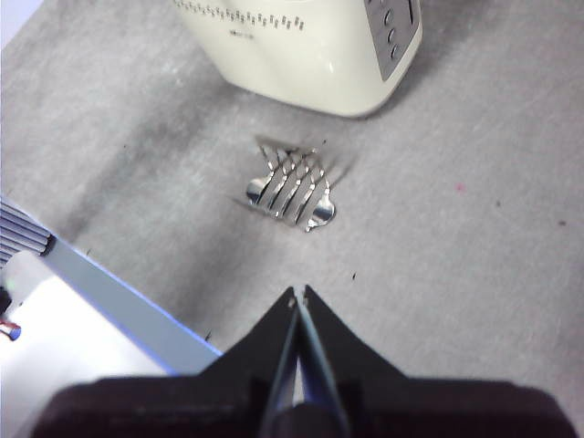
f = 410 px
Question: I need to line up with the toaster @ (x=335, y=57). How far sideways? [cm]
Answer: 3 cm right, roughly.

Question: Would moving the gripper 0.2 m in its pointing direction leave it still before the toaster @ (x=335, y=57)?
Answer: yes

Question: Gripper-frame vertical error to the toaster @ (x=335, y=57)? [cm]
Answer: Go 7 cm up.

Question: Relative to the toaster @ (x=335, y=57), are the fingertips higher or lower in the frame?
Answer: The fingertips are lower in the frame.

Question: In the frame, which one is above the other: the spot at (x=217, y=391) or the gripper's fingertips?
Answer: The gripper's fingertips appear above the spot at (x=217, y=391) in the frame.

